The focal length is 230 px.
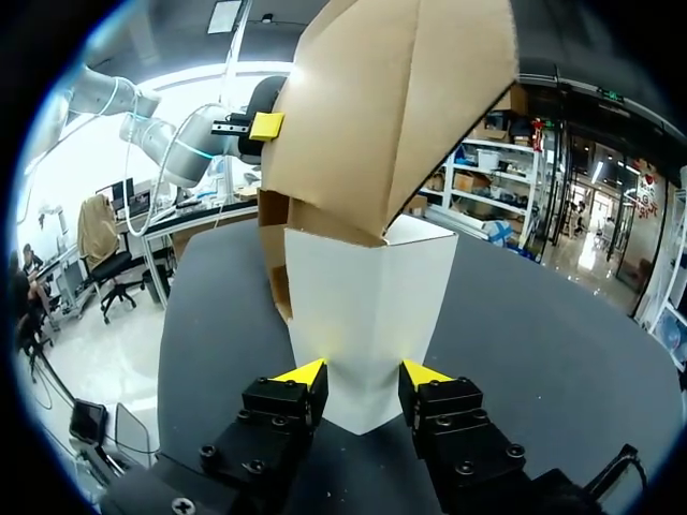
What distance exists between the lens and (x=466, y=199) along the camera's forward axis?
2647 millimetres

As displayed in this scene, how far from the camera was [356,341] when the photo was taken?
9.2 cm

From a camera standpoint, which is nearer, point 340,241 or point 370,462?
point 340,241

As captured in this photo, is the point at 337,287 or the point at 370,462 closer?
the point at 337,287

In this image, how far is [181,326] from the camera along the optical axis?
0.687ft

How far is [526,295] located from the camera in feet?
0.992

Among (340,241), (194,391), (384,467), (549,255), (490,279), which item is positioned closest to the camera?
(340,241)

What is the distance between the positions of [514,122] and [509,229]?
4.045 feet

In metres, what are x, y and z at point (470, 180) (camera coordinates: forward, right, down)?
(2.366, 1.352, -1.158)

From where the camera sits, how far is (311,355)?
120 mm

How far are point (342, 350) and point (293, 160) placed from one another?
109mm

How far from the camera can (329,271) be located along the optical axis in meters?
0.090

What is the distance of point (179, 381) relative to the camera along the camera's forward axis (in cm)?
14.4

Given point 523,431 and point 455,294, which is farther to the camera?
point 455,294

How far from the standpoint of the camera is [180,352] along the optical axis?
0.573 feet

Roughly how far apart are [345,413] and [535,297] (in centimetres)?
35.3

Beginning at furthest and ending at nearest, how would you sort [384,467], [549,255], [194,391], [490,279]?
[549,255] → [490,279] → [194,391] → [384,467]

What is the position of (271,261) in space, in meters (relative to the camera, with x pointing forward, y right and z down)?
(0.259, -0.108, -0.017)

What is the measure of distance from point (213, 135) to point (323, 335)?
43.2 centimetres

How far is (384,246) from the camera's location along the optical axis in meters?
0.073

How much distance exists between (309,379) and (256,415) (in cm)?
3.1

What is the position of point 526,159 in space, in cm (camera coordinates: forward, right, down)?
(177.4, 186.2, -129.9)

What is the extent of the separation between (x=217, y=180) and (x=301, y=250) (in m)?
1.720
